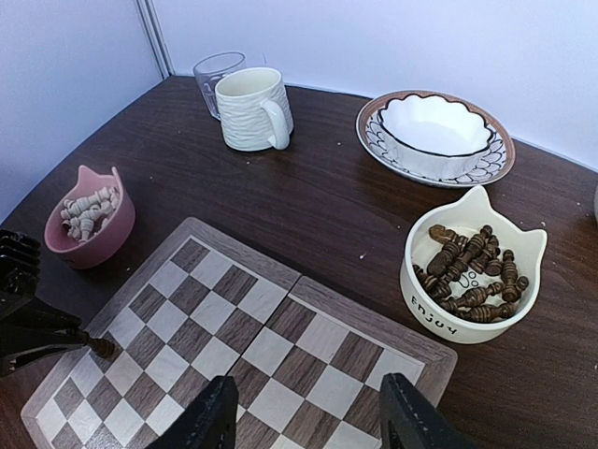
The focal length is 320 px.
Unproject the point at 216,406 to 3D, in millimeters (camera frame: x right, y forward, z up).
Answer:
(-24, 75, -50)

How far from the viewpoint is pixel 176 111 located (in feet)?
1.747

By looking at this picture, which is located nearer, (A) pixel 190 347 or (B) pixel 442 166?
(A) pixel 190 347

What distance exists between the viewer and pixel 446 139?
0.378 meters

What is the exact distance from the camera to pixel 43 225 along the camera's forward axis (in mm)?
379

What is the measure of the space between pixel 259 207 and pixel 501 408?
31.2 centimetres

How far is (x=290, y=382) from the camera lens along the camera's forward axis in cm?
20.6

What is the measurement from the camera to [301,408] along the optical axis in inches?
7.61

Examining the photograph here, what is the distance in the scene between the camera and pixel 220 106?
38.2cm

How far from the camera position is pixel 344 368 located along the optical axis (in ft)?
0.687

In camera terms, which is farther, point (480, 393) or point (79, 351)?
point (79, 351)

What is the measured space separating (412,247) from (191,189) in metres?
0.274

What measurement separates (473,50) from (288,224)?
1.190ft

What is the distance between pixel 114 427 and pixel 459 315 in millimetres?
292

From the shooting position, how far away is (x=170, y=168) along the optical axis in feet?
1.380

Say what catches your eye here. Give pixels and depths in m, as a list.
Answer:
- cream cat-eared bowl [439, 313]: 0.216 m
- pink bowl [98, 238]: 0.301 m

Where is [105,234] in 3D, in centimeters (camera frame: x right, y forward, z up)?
(-22.2, 30.7, -1.4)

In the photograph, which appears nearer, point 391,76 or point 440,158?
point 440,158
